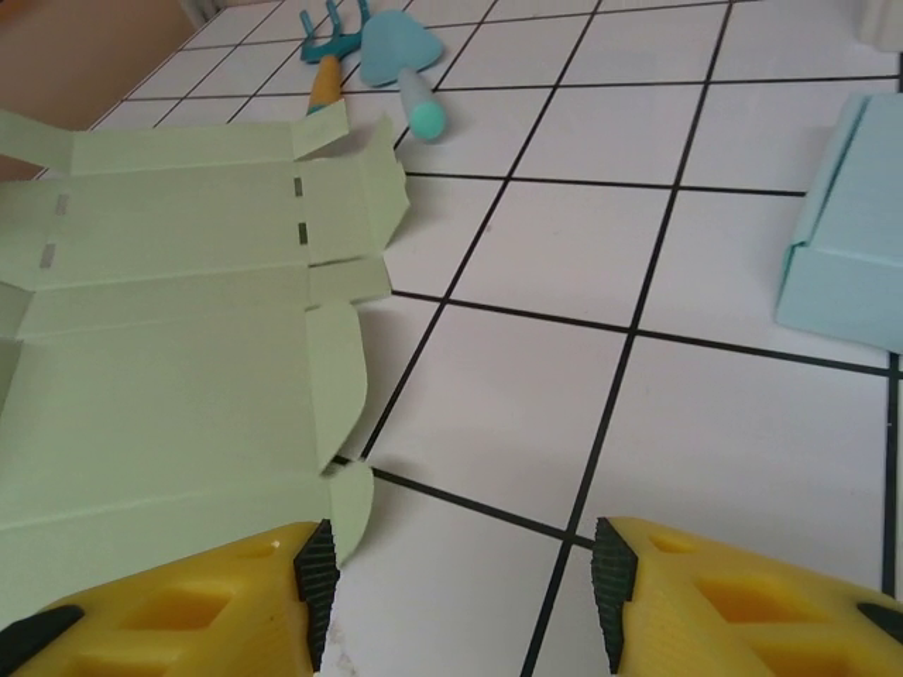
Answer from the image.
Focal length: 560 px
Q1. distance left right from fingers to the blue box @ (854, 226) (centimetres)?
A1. 15cm to the right

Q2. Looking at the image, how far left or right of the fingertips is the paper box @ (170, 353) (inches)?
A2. 6in to the left

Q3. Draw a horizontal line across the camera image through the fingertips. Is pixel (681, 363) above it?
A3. yes

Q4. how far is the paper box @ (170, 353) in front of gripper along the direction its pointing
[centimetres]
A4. roughly 18cm

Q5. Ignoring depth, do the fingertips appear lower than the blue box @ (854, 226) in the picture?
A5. yes

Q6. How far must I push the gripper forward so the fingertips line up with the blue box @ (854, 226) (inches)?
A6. roughly 5in

